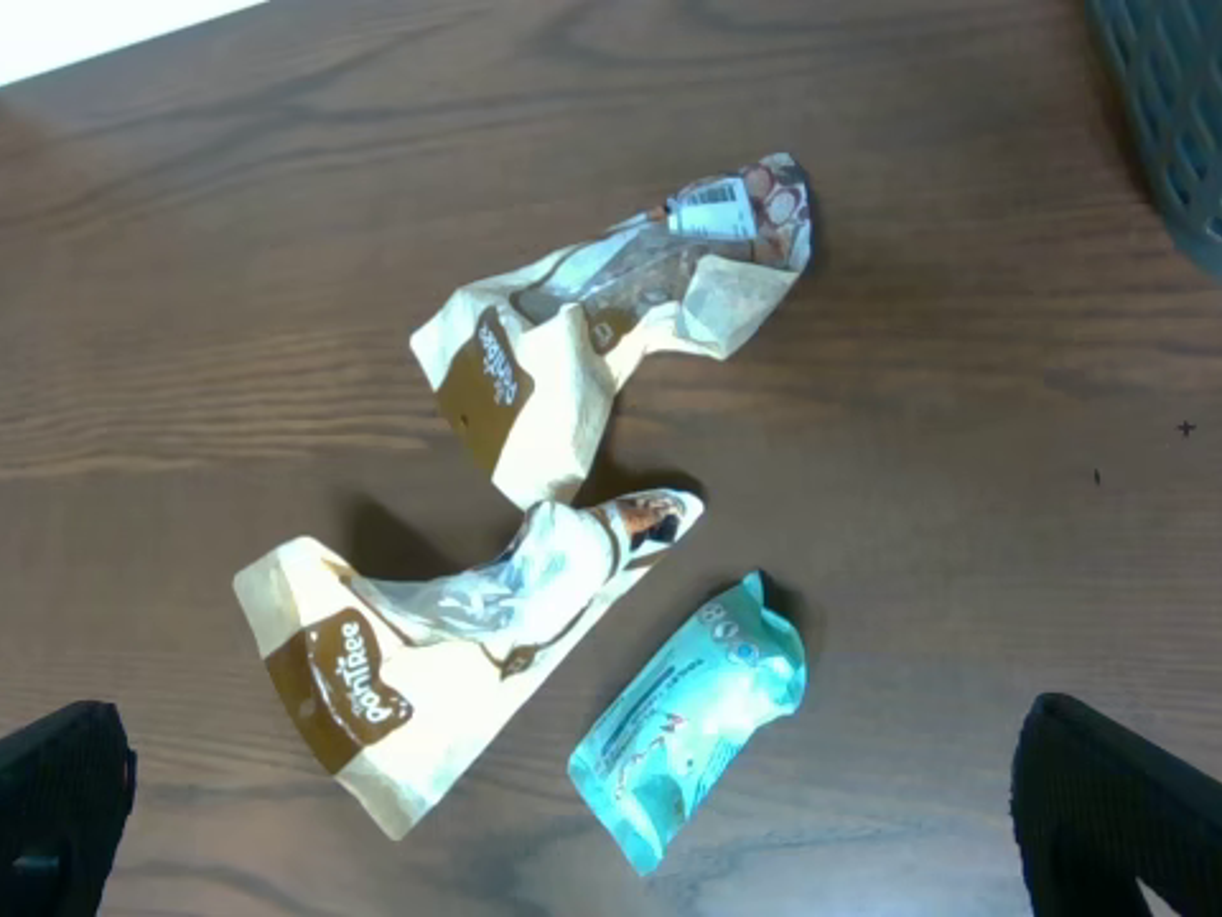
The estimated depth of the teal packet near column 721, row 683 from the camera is 330 mm.
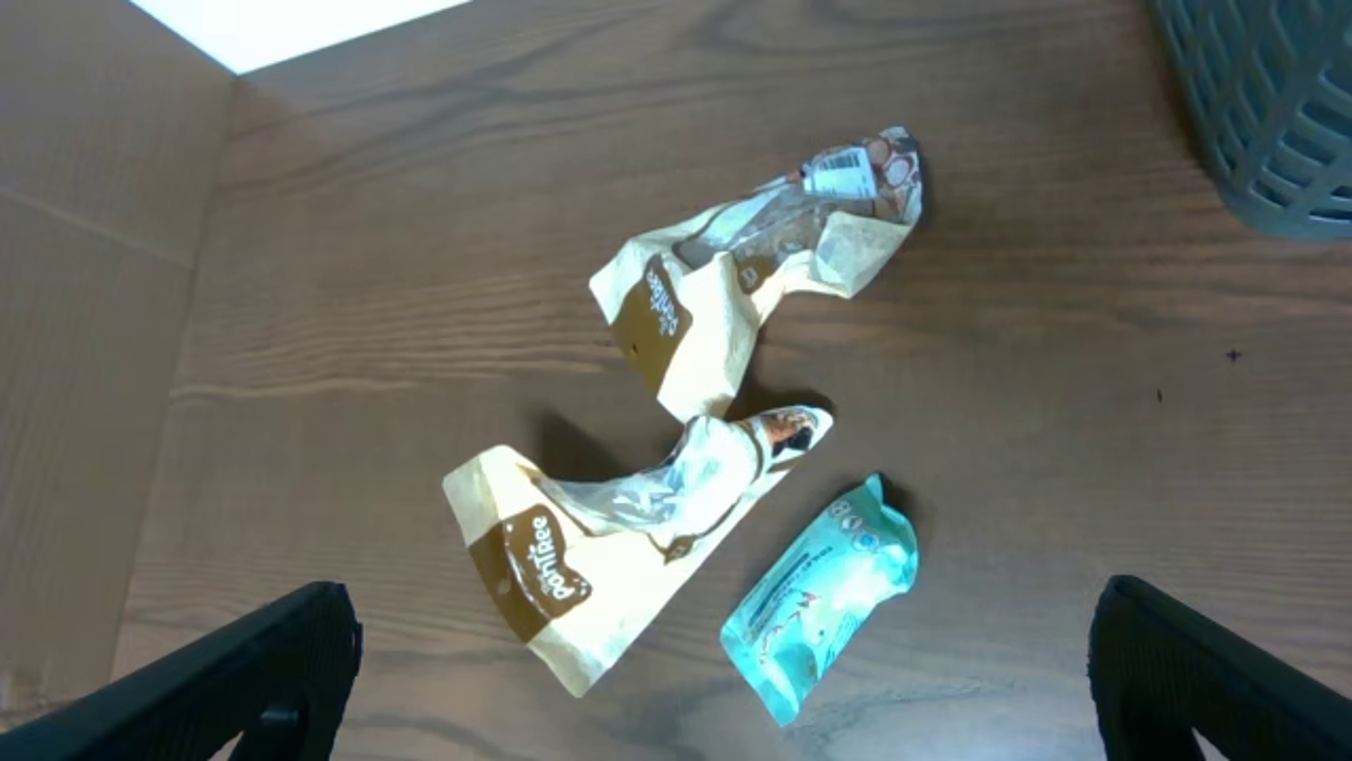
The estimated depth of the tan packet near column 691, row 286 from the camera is 389 mm.
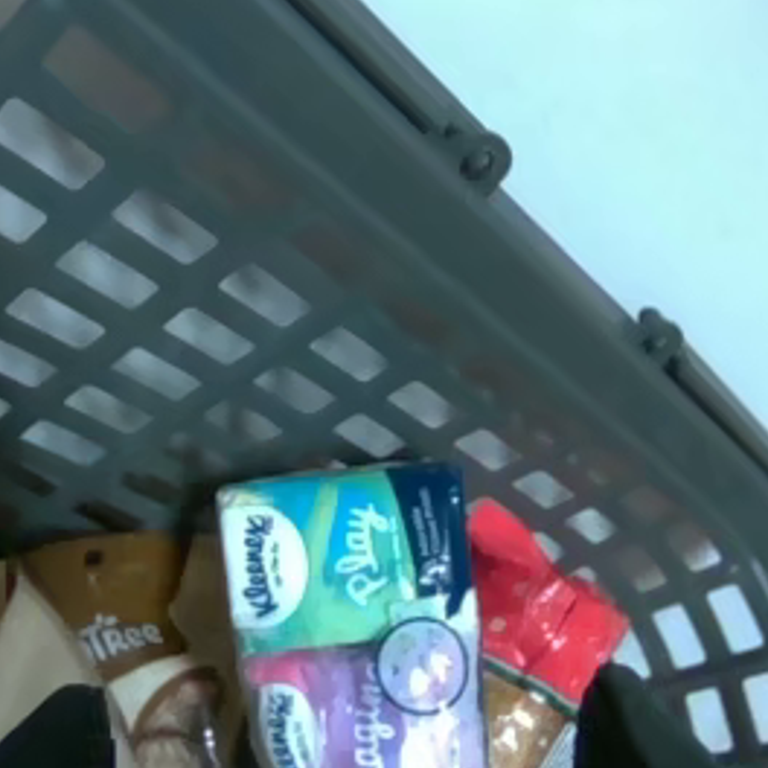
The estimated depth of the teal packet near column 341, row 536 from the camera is 284 mm.
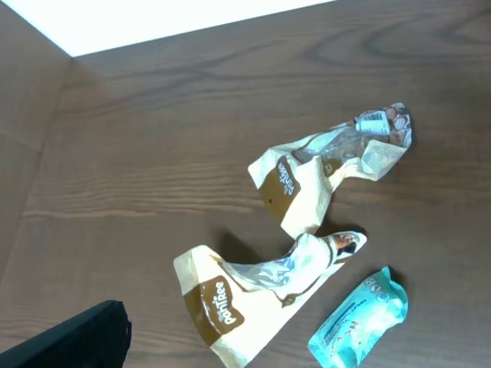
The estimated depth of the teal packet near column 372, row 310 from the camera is 352 mm.
